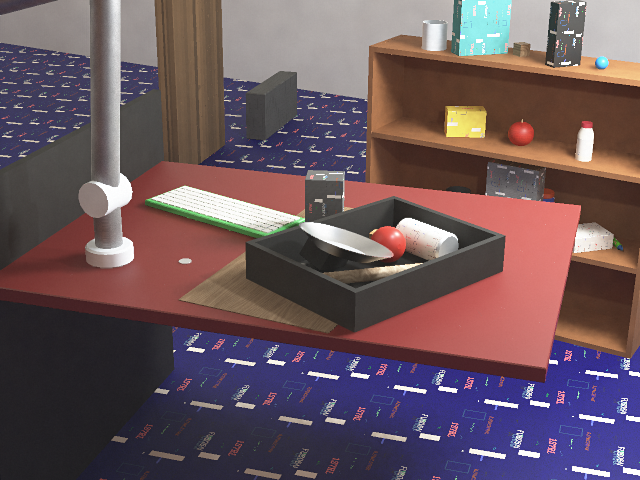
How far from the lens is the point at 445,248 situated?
203.2 centimetres

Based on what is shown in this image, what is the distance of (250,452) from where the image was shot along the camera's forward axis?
8.328 ft

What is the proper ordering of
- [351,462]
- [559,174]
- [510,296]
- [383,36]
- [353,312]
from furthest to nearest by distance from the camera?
[383,36]
[559,174]
[351,462]
[510,296]
[353,312]

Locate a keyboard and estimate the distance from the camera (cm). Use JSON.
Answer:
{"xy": [223, 212], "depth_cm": 228.1}

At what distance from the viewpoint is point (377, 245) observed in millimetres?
1999

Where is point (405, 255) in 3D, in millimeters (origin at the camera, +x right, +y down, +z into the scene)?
(172, 31, 2099)

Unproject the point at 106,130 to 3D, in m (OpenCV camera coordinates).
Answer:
(-0.397, -0.204, 1.944)

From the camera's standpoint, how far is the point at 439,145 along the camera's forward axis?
309.8 centimetres

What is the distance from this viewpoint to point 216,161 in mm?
4681

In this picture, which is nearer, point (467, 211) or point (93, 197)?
point (93, 197)

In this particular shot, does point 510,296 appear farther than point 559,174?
No

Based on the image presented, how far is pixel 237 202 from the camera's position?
2.338 m

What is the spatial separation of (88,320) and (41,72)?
4210 mm

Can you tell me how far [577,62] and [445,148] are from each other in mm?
453

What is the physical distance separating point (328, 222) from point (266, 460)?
72.0 cm

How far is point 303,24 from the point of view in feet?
19.017

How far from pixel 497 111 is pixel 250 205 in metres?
1.162

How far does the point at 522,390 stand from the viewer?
9.273 feet

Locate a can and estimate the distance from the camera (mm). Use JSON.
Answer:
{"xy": [426, 239], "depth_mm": 2040}
